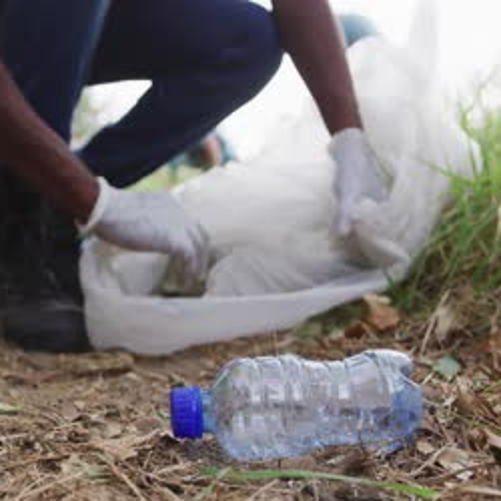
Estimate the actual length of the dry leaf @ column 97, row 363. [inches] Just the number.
3.0

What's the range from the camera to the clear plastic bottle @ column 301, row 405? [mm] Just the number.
1003

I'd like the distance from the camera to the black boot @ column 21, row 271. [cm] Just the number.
135.2

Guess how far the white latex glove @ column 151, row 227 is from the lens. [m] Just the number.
1.274

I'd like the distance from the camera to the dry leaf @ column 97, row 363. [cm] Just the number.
122.3

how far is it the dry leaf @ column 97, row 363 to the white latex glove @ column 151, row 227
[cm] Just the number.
16.3

